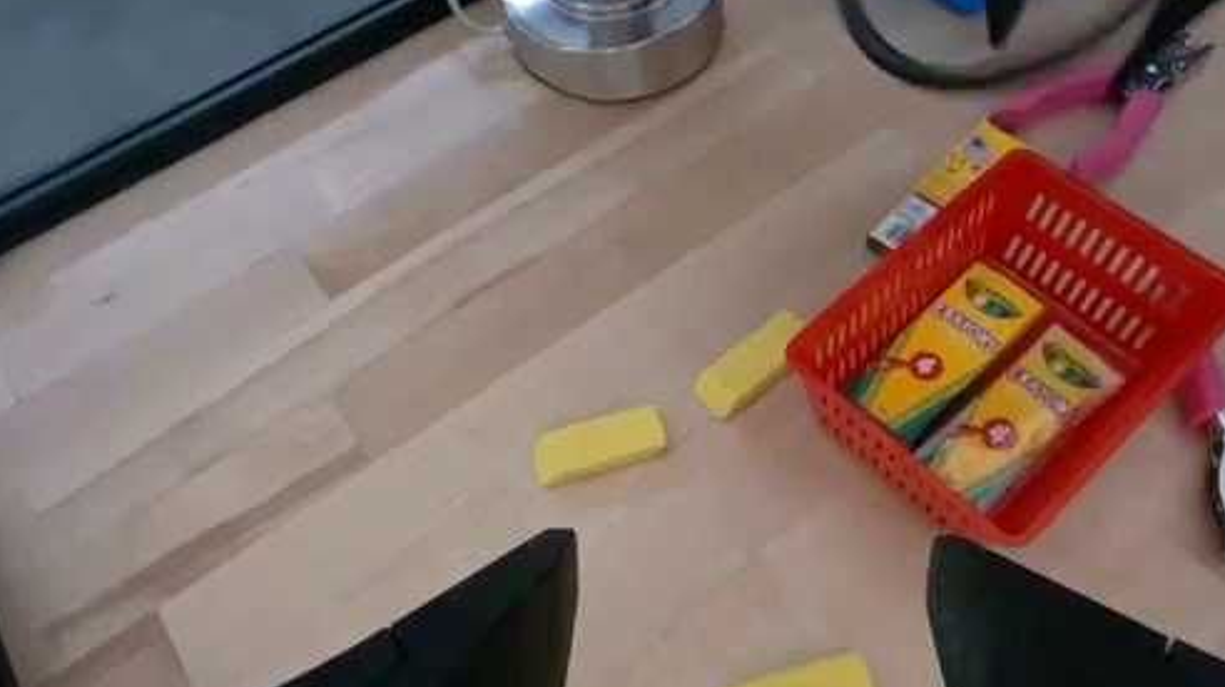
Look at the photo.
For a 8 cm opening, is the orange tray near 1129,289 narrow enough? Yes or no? No.
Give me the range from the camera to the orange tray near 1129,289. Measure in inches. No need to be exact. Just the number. 14
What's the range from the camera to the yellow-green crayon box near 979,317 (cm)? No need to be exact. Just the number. 37
